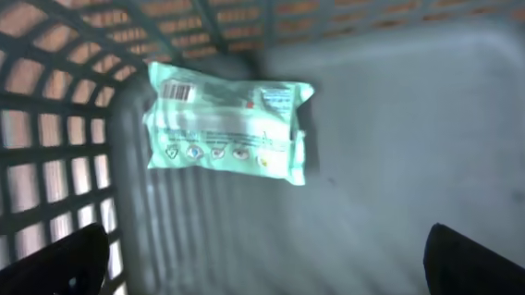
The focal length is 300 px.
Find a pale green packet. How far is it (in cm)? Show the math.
Location: (222, 124)
Edges: (144, 114), (304, 132)
Apparent size = sqrt((304 - 144)**2 + (132 - 114)**2) = 161 px
True size ~ 12.6 cm
Distance = focal length * true size / apparent size = 300 * 12.6 / 161 = 23.5 cm
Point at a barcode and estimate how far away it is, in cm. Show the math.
Location: (177, 92)
Edges: (163, 89), (191, 93)
Apparent size = sqrt((191 - 163)**2 + (93 - 89)**2) = 28 px
True size ~ 2.3 cm
Distance = focal length * true size / apparent size = 300 * 2.3 / 28 = 24.6 cm
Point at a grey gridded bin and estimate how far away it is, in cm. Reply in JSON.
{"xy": [420, 45], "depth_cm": 24.8}
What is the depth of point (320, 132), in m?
0.25
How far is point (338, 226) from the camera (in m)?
0.25
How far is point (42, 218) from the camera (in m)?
0.18
